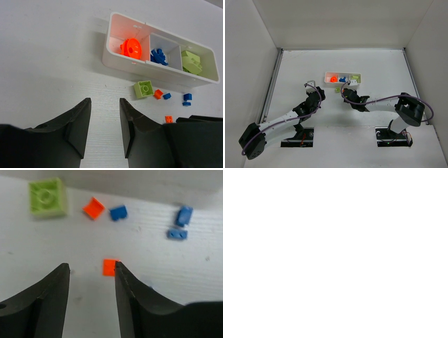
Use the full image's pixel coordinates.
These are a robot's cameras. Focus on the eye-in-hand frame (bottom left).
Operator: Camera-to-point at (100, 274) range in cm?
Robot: roughly 20.4 centimetres
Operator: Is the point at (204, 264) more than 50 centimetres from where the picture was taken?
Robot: no
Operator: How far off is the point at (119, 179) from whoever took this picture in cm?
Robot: roughly 20.5 centimetres
